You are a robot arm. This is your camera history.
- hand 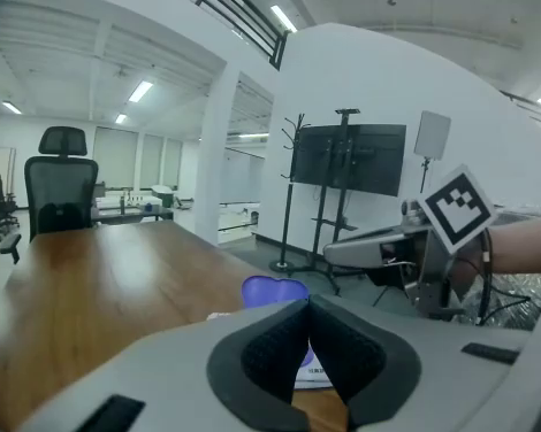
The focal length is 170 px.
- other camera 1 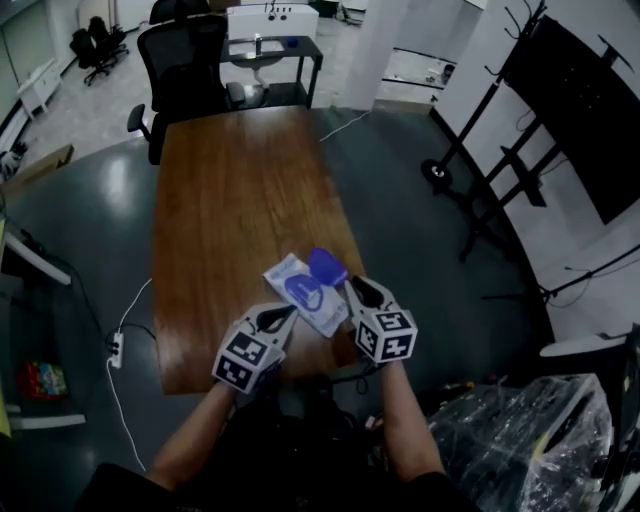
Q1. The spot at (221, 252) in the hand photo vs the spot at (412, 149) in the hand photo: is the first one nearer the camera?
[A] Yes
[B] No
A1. A

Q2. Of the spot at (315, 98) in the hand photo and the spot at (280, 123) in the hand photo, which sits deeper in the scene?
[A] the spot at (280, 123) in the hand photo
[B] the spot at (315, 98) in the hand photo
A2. A

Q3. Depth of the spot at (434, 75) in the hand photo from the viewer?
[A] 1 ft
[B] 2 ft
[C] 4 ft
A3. C

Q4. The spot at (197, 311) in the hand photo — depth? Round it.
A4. 1 ft

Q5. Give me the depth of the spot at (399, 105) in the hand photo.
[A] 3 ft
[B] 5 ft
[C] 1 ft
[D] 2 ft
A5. B

